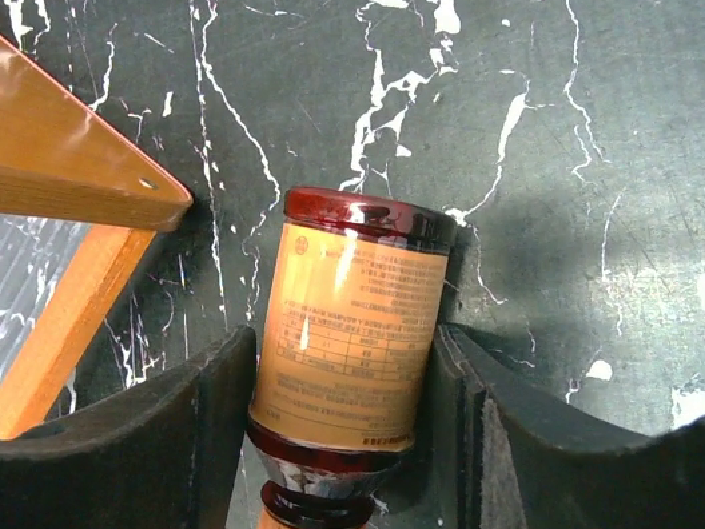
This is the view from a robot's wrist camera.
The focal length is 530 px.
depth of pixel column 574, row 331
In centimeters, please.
14.1
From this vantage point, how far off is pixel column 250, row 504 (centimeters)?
17.2
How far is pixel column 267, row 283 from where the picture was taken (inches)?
6.7
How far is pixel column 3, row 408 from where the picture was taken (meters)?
0.180
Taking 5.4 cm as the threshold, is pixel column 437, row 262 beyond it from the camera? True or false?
true
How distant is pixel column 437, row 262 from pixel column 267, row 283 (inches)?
2.6
